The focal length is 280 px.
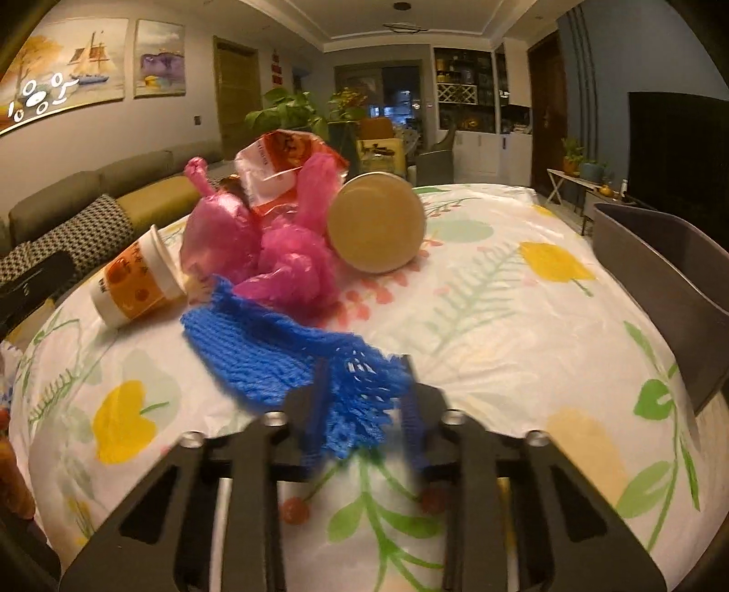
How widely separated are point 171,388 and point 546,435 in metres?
0.182

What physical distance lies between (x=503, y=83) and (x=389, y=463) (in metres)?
4.934

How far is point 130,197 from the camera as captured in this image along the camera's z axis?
1.112 meters

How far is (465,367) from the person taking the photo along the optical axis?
122mm

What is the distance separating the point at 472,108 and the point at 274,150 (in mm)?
4784

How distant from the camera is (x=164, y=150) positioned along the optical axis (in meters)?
1.429

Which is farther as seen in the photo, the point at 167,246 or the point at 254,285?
the point at 167,246

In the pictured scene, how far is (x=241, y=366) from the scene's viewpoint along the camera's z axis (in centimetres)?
14.1

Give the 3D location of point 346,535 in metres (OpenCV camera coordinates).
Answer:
(-0.005, 0.081, 0.071)

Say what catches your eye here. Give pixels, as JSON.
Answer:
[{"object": "blue foam net", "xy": [273, 350]}, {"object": "grey bin", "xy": [660, 278]}]

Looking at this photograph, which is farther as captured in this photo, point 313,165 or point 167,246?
point 167,246

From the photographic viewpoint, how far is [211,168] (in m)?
1.886

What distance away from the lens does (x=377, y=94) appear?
383.6cm

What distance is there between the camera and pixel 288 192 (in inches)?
9.30

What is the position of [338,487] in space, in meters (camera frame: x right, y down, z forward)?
(-0.009, 0.070, 0.087)

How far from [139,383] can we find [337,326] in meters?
0.140

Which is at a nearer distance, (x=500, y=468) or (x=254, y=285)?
(x=500, y=468)

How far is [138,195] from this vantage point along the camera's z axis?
1.155 metres
